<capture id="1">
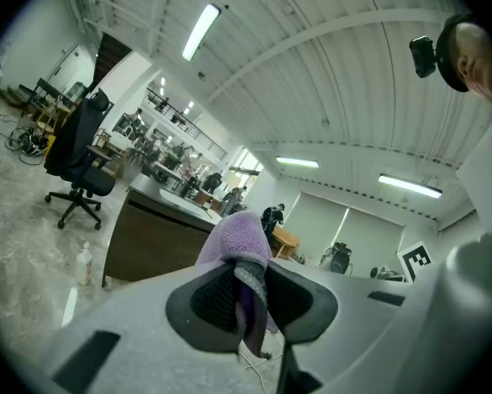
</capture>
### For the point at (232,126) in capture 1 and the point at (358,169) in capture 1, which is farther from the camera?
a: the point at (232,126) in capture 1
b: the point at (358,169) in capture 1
a

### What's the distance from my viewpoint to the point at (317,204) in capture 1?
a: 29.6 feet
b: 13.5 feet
b

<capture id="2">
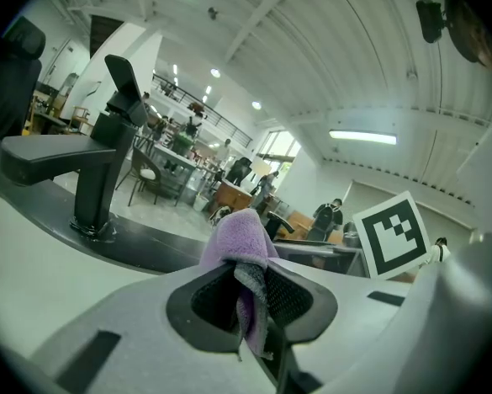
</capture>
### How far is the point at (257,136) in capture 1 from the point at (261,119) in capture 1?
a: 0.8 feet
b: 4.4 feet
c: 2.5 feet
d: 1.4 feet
c

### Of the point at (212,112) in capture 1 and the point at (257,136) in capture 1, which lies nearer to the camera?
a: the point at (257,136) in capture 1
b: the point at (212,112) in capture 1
b

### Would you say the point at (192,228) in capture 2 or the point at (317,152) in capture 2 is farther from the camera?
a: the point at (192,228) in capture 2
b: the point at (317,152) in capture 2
b

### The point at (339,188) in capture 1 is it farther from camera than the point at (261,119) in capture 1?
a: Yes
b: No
a

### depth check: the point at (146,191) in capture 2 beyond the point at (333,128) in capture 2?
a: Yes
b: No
b

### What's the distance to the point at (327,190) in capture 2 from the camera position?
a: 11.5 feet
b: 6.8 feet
a

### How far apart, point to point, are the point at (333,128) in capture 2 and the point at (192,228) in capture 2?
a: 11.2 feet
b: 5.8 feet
a

